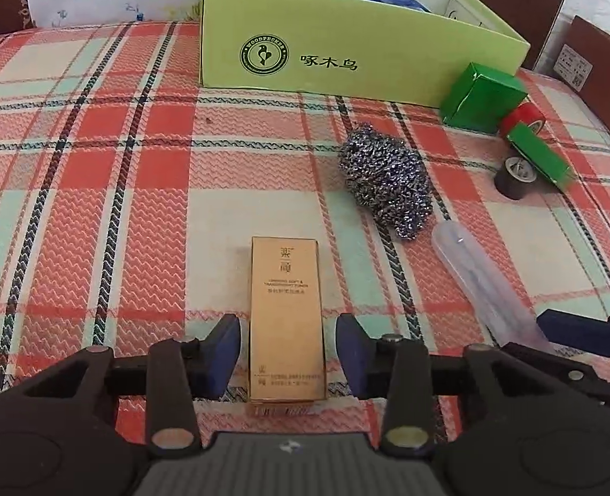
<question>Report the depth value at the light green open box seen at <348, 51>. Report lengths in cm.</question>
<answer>27.5</answer>
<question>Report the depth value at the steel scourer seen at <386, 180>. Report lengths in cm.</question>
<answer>21.7</answer>
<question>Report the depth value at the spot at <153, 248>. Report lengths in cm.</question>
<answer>19.8</answer>
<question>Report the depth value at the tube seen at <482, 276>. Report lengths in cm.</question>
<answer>22.6</answer>
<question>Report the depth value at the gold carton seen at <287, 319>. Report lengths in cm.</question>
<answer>15.7</answer>
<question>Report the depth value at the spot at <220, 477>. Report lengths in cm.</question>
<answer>5.2</answer>
